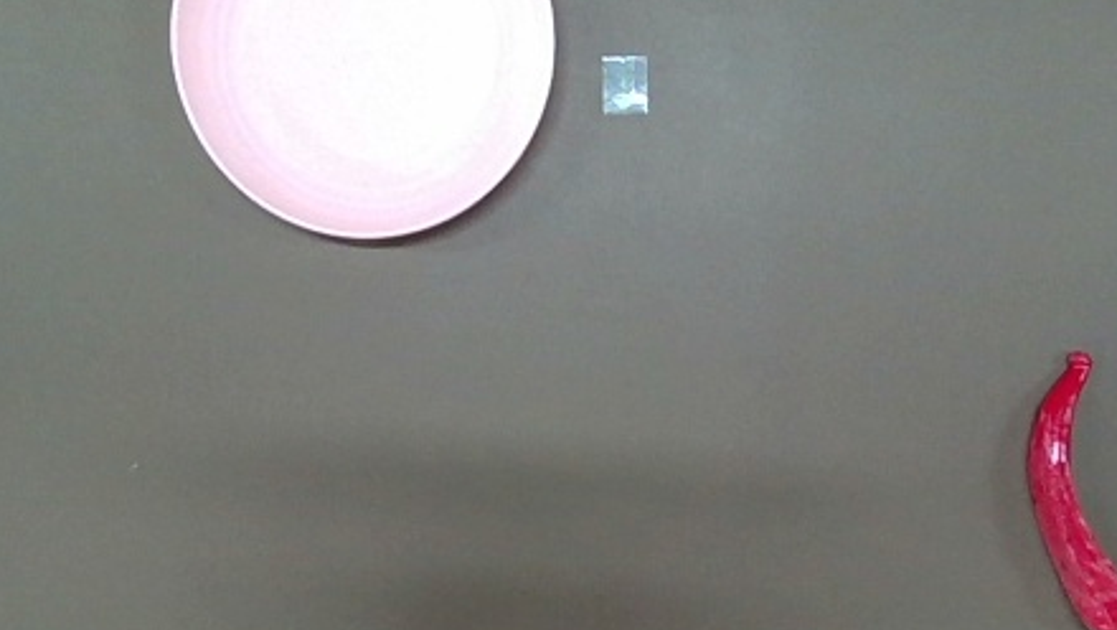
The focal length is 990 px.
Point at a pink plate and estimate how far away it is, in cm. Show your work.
Position in the image: (364, 39)
Opposite edges: (171, 39), (554, 39)
Apparent size = 554 − 171 = 383 px
Real size ≈ 19.6 cm
Distance = focal length × real size ÷ apparent size = 990 × 19.6 ÷ 383 = 50.7 cm
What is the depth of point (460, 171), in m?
0.518
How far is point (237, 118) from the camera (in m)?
0.517
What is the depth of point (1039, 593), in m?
0.559
